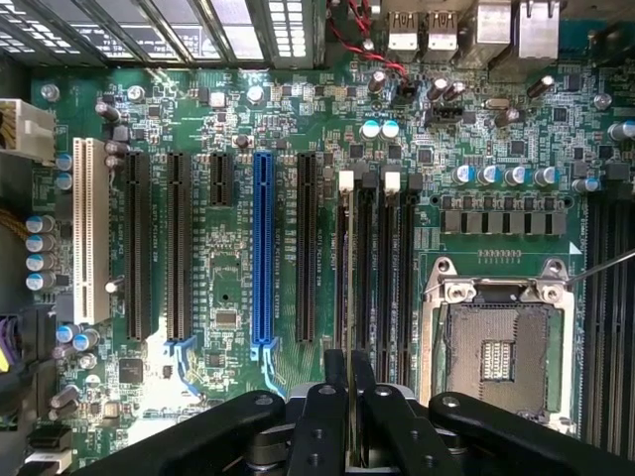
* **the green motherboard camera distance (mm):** 192
